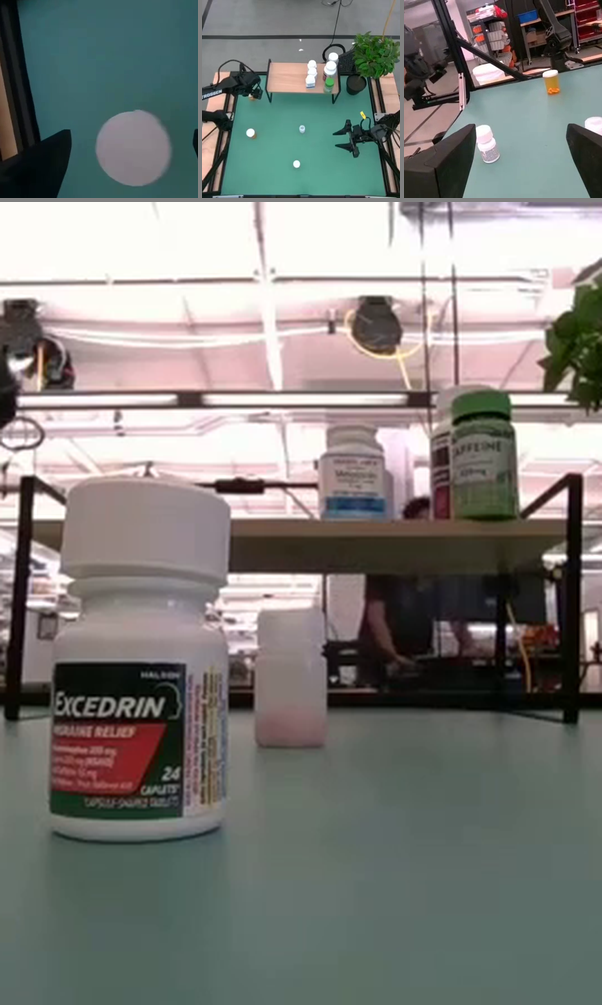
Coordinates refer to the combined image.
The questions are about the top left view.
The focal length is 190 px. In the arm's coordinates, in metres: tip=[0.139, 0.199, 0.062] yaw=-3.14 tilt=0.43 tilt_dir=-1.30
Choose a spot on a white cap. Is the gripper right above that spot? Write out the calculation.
White cap: pixel (133, 147)
Where the gripper would land: (133, 138)
Gap right in the picture ≈ 0.000 m
Gap up in the picture ≈ -0.004 m
Picture right, in the arm's axes = (cos(yaw), sin(yaw)) = (cos(-3.14), sin(-3.14)) = (-1.000, -0.002)
Picture up, in the arm's axes = (-sin(yaw), cos(yaw)) = (0.002, -1.000)
Move = gap right × picture right + gap up × picture up = 0.000 × (-1.000, -0.002) + (-0.004) × (0.002, -1.000) = (0.000, 0.004) m
Target = tip + move = (0.139, 0.199) + (0.000, 0.004) = (0.139, 0.203) m
Distance to move = √(0.000² + 0.004²) = 0.004 m
Lined up (within 0.02 m)? 0.004 < 0.02, so yes
